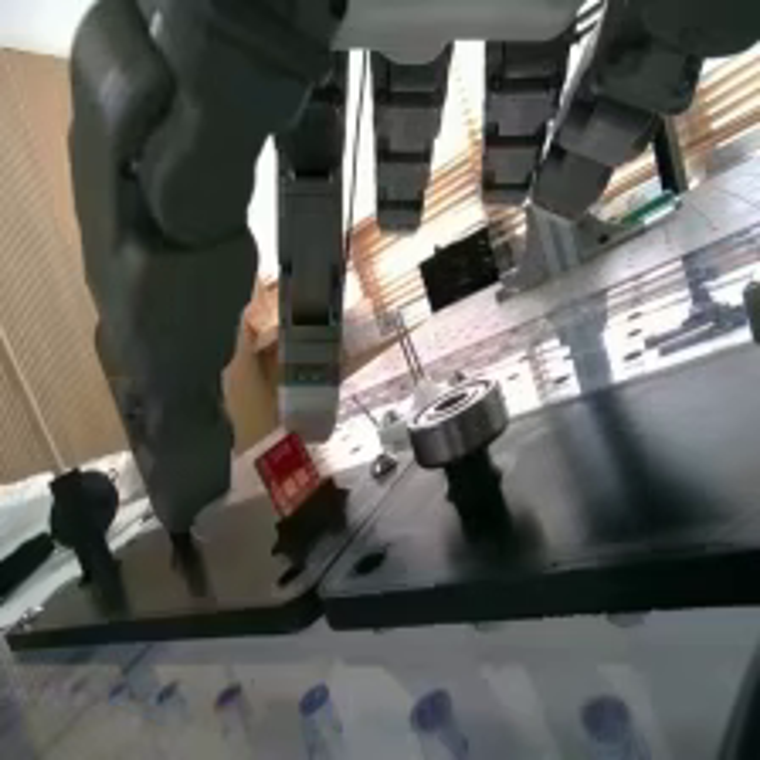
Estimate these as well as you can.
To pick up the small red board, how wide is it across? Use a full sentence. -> To fit around the small red board, the fingers should spread 1.7 centimetres.
